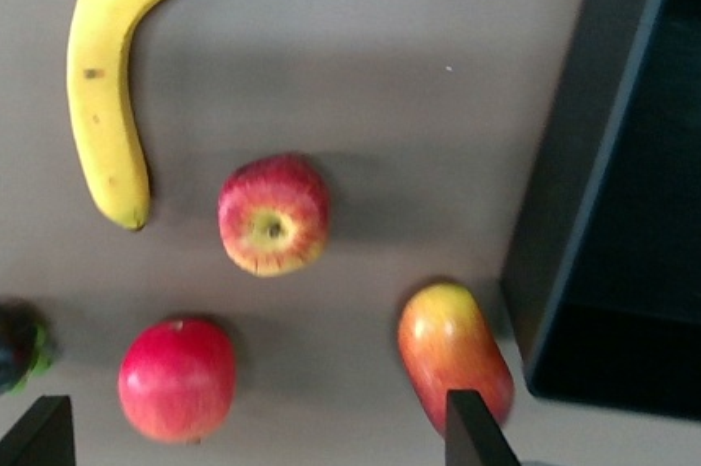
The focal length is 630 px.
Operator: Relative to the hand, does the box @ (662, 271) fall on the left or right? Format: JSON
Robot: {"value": "right"}
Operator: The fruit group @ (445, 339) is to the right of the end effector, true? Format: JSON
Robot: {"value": true}
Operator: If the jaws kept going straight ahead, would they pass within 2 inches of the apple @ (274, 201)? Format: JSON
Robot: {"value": true}
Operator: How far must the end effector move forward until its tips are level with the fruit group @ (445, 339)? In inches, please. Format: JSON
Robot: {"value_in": 8.8}
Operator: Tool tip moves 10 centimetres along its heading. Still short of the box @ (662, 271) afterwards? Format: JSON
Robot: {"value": true}
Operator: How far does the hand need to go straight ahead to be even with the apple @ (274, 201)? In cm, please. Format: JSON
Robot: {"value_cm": 19.6}
